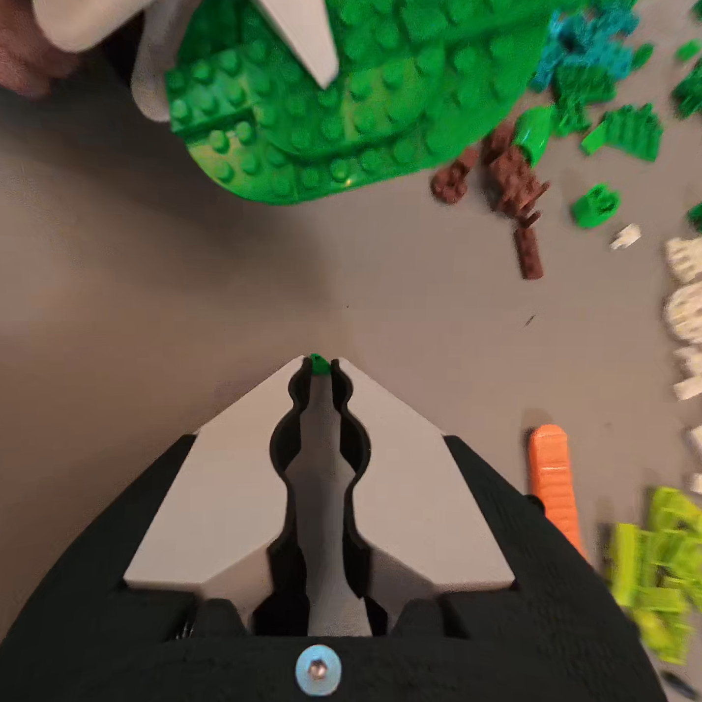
Operator: How much distance separates the camera from pixel <382, 215>, in metres?
Robot: 0.185 m
Operator: From the camera, how far is pixel <531, 288>, in metres?
Robot: 0.194 m
Operator: How far is pixel <417, 242> from me, looking through this camera, in metres?
Robot: 0.186 m
Operator: Order pixel <691, 95> and pixel <88, 125> by distance to the camera: which is closest?
Robot: pixel <88, 125>
